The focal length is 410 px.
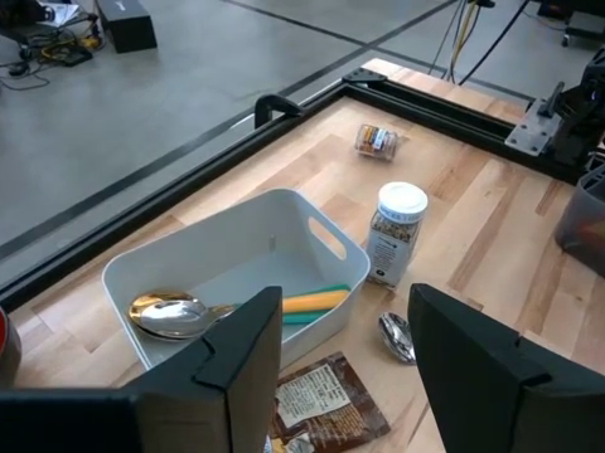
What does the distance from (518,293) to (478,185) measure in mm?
182

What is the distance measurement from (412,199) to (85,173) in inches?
74.72

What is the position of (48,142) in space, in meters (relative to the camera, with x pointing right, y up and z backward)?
(-1.270, 0.420, -2.055)

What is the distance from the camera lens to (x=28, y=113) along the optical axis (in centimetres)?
223.6

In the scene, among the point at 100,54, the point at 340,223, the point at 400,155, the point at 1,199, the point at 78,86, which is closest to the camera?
the point at 340,223

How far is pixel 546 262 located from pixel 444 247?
11.6 cm

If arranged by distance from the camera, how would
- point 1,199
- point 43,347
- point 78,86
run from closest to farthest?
point 43,347 < point 1,199 < point 78,86

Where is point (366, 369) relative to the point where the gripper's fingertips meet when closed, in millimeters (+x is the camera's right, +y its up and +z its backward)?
(45, -108, -254)

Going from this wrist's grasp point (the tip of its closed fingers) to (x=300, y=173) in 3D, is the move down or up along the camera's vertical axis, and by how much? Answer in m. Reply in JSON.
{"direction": "up", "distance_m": 0.094}

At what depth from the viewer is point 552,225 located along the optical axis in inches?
19.87

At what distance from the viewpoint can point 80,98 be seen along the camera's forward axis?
237.0 centimetres

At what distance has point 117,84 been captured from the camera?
251.3 centimetres

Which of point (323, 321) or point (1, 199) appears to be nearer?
point (323, 321)

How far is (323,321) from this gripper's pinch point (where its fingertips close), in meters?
0.240

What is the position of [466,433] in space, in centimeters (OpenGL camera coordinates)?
(3.1, -3.9, -7.5)

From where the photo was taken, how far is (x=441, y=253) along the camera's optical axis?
0.467 meters

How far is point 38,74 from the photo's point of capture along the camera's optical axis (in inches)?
100.74

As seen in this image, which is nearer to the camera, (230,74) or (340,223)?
(340,223)

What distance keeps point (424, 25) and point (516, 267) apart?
354.3 centimetres

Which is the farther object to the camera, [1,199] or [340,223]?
[1,199]

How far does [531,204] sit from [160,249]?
1.517ft

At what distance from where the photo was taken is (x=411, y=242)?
382 millimetres

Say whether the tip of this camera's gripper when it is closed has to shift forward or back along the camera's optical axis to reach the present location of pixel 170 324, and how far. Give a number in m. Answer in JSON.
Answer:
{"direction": "forward", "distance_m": 0.249}

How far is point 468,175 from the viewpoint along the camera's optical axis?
0.573m

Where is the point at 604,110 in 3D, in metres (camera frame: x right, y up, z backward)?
(0.364, 0.141, -0.481)

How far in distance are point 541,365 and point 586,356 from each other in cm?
40.4

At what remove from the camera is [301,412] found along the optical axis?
32.4 cm
